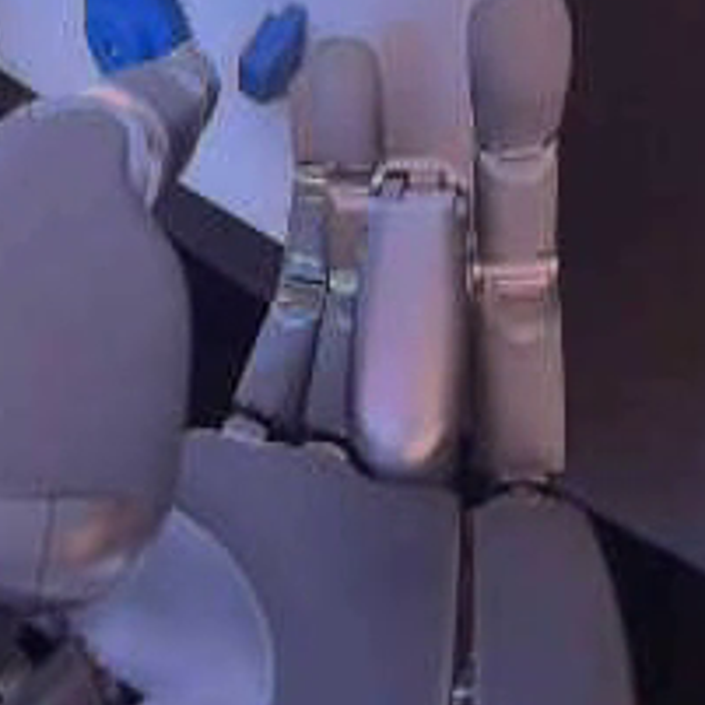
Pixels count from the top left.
Query: How far away from the viewer does the spot at (443, 57) sit? Spell it out.
Result: Twelve centimetres
Query: i need the depth for the spot at (278, 170)
Spell it out.
Result: Nineteen centimetres
Query: What's the camera's distance to the spot at (229, 43)? Spell it out.
Result: Sixteen centimetres
Query: Find the depth of the spot at (201, 22). Spell it out.
Result: Fifteen centimetres
Query: I want to know how far the spot at (426, 92) is from the camera. Spell it out.
Result: Fourteen centimetres
Query: Report the depth value at the spot at (271, 198). Spell it out.
Result: Twenty-one centimetres
Query: Compute the norm of the vector from the spot at (229, 43) to the spot at (426, 92). Spell it out.
Result: Eight centimetres
